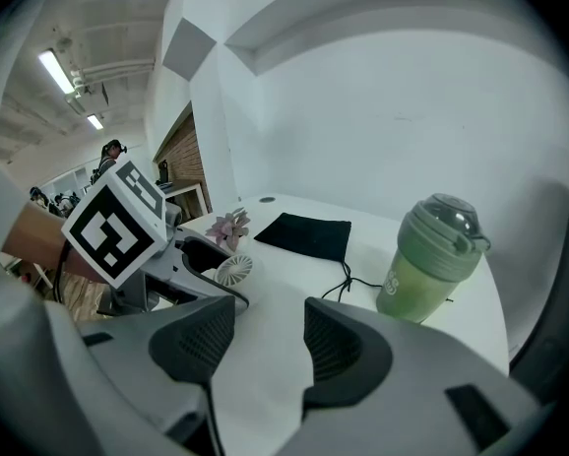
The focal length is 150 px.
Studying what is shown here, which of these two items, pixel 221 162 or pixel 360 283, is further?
pixel 221 162

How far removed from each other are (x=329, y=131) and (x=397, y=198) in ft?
1.056

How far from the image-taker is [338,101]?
39.3cm

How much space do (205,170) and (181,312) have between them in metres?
0.996

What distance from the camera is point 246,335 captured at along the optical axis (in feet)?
0.525

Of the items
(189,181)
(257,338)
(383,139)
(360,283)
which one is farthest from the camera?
(189,181)

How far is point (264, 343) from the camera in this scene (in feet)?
0.496

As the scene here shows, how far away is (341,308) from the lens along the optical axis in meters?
0.076

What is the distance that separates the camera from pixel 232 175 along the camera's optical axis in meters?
0.633

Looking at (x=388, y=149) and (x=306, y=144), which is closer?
(x=388, y=149)

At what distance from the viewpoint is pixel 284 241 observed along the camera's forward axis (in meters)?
0.330

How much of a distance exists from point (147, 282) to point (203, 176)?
66.95 inches

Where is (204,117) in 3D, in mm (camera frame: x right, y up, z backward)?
(-418, 588, -615)

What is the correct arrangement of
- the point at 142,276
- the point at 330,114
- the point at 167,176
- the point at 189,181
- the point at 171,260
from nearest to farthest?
the point at 142,276 → the point at 171,260 → the point at 330,114 → the point at 189,181 → the point at 167,176

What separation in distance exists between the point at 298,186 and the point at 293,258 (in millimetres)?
448

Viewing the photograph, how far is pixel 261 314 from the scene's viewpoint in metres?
0.186

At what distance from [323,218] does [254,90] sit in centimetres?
67.1

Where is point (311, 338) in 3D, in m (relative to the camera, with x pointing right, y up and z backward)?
(0.019, -0.072, -0.085)

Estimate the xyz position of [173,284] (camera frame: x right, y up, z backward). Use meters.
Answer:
(-0.094, -0.049, -0.105)

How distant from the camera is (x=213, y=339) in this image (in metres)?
0.066

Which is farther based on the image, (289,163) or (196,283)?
(289,163)

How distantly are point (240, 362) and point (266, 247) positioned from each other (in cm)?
22.0

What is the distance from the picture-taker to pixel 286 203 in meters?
0.556
